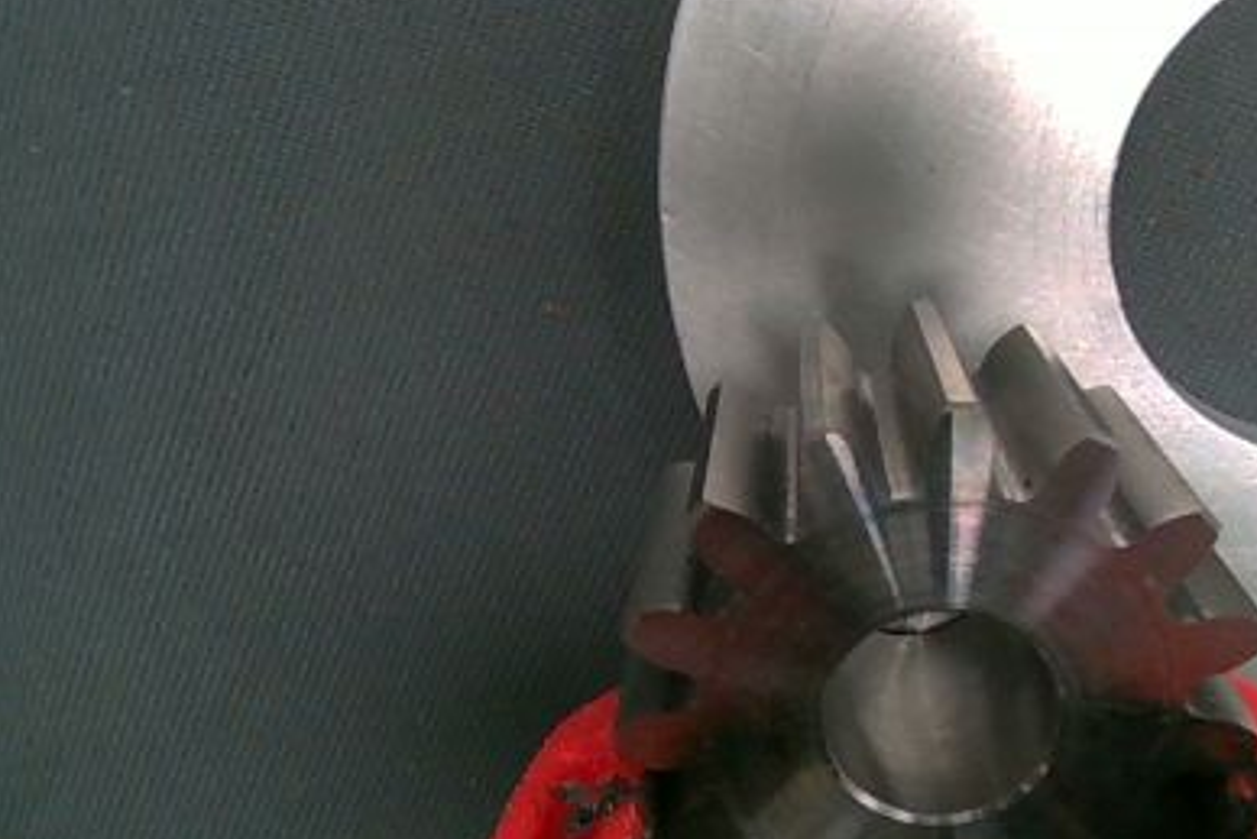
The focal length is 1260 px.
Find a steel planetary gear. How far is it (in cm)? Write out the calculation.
Position in the image: (983, 688)
Edge pixels: (687, 807), (1180, 478)
Size in the image = sqrt((1180 - 687)**2 + (807 - 478)**2) = 593 px
Physical size ~ 3.8 cm
Distance from the camera = focal length * physical size / size in the image = 1260 * 3.8 / 593 = 8.1 cm
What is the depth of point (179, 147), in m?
0.128
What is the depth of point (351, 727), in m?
0.149
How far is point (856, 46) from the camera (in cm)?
11.5
